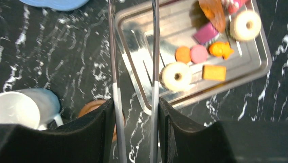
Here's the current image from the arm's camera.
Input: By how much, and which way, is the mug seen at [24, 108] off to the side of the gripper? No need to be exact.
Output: Something like 23 centimetres to the left.
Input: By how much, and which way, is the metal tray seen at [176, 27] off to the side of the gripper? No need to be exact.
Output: Something like 9 centimetres to the right.
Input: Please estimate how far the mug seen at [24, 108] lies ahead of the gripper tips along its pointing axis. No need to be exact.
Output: Looks like 6 centimetres.
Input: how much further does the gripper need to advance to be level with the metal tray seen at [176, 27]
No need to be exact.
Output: Approximately 25 centimetres.
